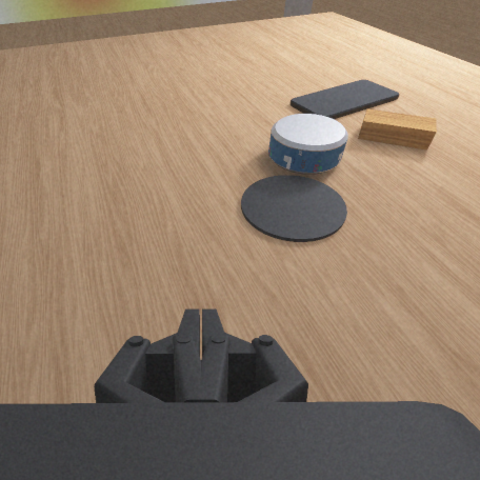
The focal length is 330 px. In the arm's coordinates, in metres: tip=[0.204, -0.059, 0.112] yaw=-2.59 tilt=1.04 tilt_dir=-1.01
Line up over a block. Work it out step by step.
Block: pixel (398, 128)
Spot straight below the gripper: (204, 412)
Offset right in the image ≈ 0.238 m
Offset up in the image ≈ 0.322 m
Image right, in the arm's axes = (cos(yaw), sin(yaw)) = (cos(-2.59), sin(-2.59)) = (-0.852, -0.524)
Image up, in the arm's axes = (-sin(yaw), cos(yaw)) = (0.524, -0.852)
Move = offset right × image right + offset up × image up = 0.238 × (-0.852, -0.524) + 0.322 × (0.524, -0.852) = (-0.034, -0.399) m
New position = tip + move = (0.204, -0.059) + (-0.034, -0.399) = (0.170, -0.458) m
Distance to move = √((-0.034)² + (-0.399)²) = 0.400 m
Already lined up (within 0.02 m)? 0.400 ≥ 0.02, so no
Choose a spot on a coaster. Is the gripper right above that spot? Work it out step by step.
Coaster: pixel (294, 208)
Spot straight below the gripper: (204, 412)
Offset right in the image ≈ 0.091 m
Offset up in the image ≈ 0.193 m
Image right, in the arm's axes = (cos(yaw), sin(yaw)) = (cos(-2.59), sin(-2.59)) = (-0.852, -0.524)
Image up, in the arm's axes = (-sin(yaw), cos(yaw)) = (0.524, -0.852)
Move = offset right × image right + offset up × image up = 0.091 × (-0.852, -0.524) + 0.193 × (0.524, -0.852) = (0.024, -0.212) m
New position = tip + move = (0.204, -0.059) + (0.024, -0.212) = (0.228, -0.271) m
Distance to move = √(0.024² + (-0.212)²) = 0.213 m
Lined up (within 0.02 m)? 0.213 ≥ 0.02, so no
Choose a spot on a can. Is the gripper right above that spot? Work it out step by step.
Can: pixel (307, 143)
Spot straight below the gripper: (204, 412)
Offset right in the image ≈ 0.114 m
Offset up in the image ≈ 0.263 m
Image right, in the arm's axes = (cos(yaw), sin(yaw)) = (cos(-2.59), sin(-2.59)) = (-0.852, -0.524)
Image up, in the arm's axes = (-sin(yaw), cos(yaw)) = (0.524, -0.852)
Move = offset right × image right + offset up × image up = 0.114 × (-0.852, -0.524) + 0.263 × (0.524, -0.852) = (0.041, -0.284) m
New position = tip + move = (0.204, -0.059) + (0.041, -0.284) = (0.245, -0.343) m
Distance to move = √(0.041² + (-0.284)²) = 0.287 m
Lined up (within 0.02 m)? 0.287 ≥ 0.02, so no
